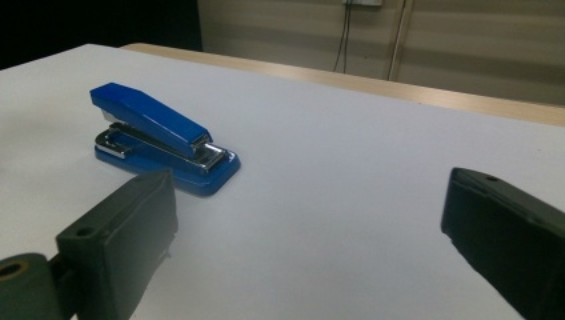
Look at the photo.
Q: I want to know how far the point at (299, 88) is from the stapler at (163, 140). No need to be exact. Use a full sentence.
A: The distance from the point at (299, 88) to the stapler at (163, 140) is 20 cm.
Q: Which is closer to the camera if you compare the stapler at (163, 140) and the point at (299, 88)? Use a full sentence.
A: Of the two, the stapler at (163, 140) and the point at (299, 88), the one nearest the camera is the stapler at (163, 140).
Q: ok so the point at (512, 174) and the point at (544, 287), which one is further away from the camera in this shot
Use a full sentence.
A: As for the point at (512, 174) and the point at (544, 287), the farther away is the point at (512, 174).
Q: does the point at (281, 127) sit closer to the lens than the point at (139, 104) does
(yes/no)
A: no
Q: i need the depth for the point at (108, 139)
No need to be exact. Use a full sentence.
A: Seen from the camera, the point at (108, 139) lies at a depth of 25 cm.
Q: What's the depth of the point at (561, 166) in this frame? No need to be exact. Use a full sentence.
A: Looking through the camera, the point at (561, 166) is about 23 cm away.
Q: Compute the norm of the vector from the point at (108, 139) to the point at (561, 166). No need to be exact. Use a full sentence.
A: The real-world distance between the point at (108, 139) and the point at (561, 166) is approximately 38 cm.
